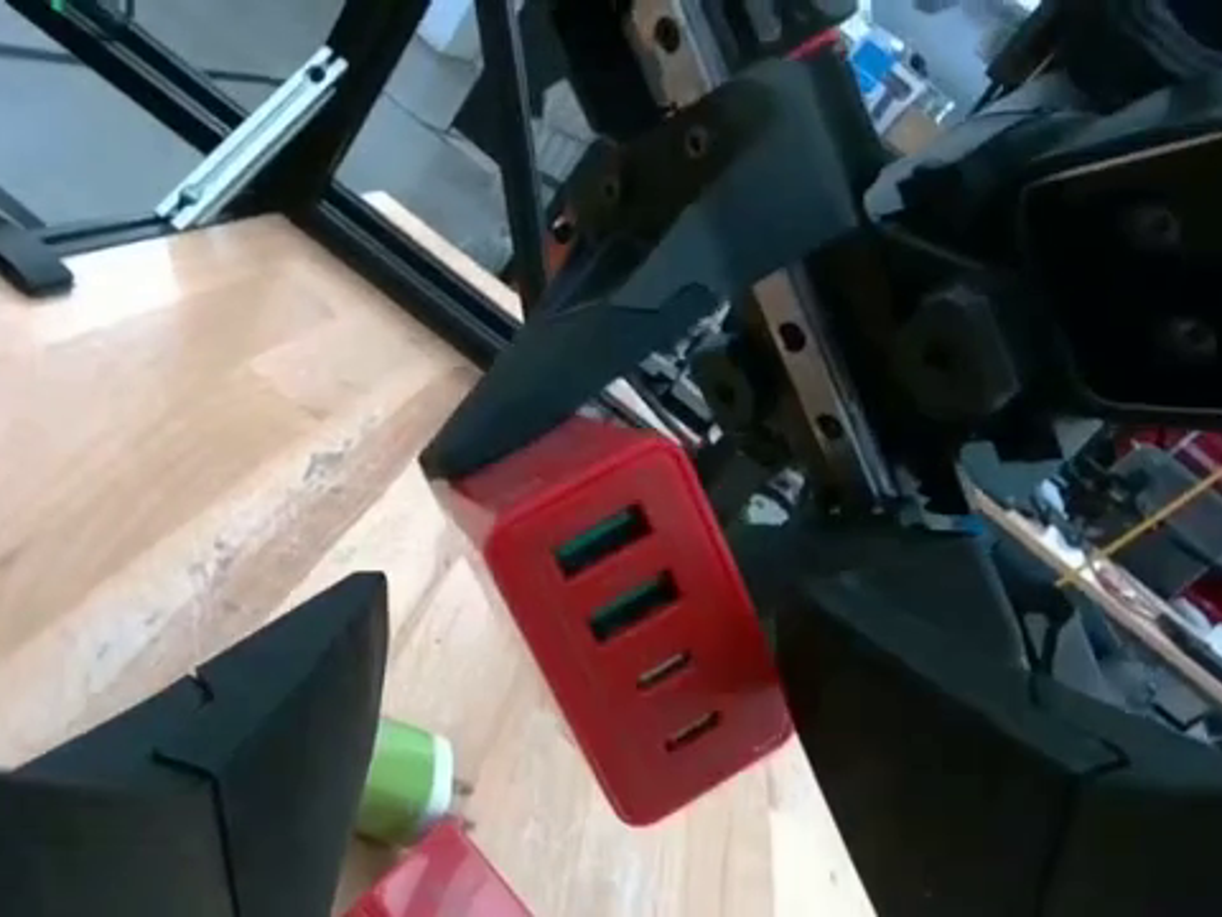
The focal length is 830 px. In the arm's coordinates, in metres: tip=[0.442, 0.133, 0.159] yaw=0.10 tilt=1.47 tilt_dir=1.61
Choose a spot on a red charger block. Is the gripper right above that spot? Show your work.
Red charger block: at (586, 518)
Going straight down, the gripper lands at: (577, 604)
Error right in the image ≈ -0.009 m
Error up in the image ≈ -0.005 m (measured in the arm's xy plane; from this camera angle, the point appears above the landing spot)
Image right, in the arm's axes = (cos(yaw), sin(yaw)) = (cos(0.10), sin(0.10)) = (0.995, 0.100)
Image up, in the arm's axes = (-sin(yaw), cos(yaw)) = (-0.100, 0.995)
Move = error right · image right + error up · image up = -0.009 · (0.995, 0.100) + (-0.005) · (-0.100, 0.995) = (-0.008, -0.006) m
Target = tip + move = (0.442, 0.133) + (-0.008, -0.006) = (0.434, 0.127) m
Distance to move = √((-0.008)² + (-0.006)²) = 0.010 m
Lined up (within 0.02 m)? 0.010 < 0.02, so yes
